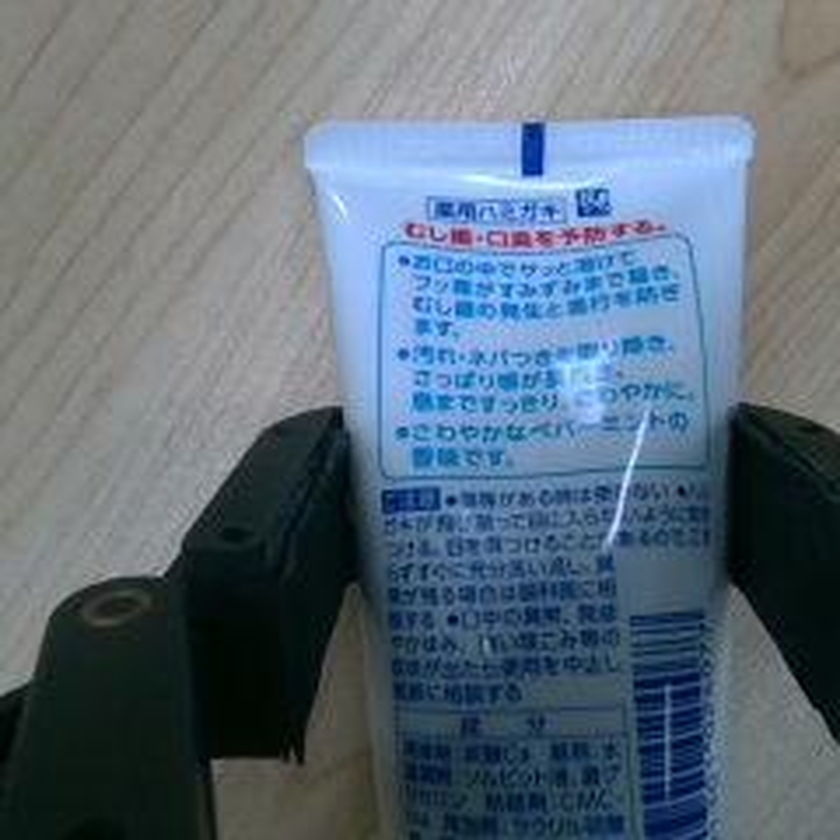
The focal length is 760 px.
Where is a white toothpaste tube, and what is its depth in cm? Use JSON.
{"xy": [526, 404], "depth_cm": 9.5}
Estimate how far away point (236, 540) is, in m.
0.068
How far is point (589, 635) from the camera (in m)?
0.086
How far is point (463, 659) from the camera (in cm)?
8.6
